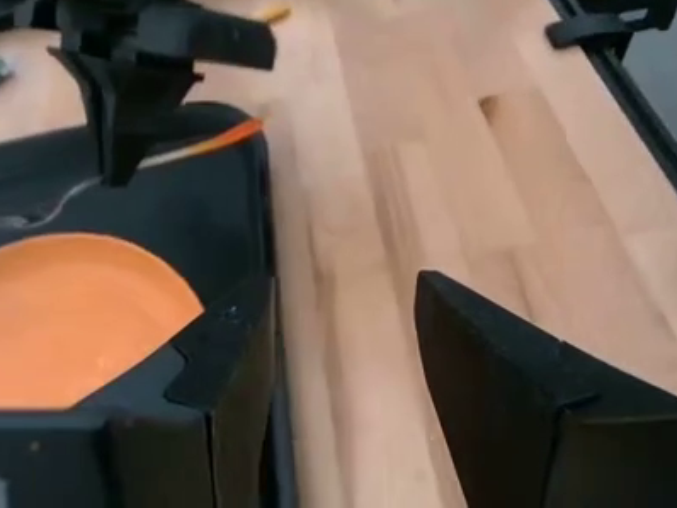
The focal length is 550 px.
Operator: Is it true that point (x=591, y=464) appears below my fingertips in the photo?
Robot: Yes.
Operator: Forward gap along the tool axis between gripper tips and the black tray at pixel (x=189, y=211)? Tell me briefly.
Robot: Estimated 0.271 m.
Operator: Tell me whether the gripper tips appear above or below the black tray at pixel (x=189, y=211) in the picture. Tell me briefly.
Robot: The gripper tips appear below the black tray at pixel (x=189, y=211) in the picture.
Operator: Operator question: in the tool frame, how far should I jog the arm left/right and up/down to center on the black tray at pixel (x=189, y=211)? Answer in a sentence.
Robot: It's 0.089 m left and 0.082 m down in the gripper's frame.
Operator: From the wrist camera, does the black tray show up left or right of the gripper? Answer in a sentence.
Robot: Pretty sure it's left.
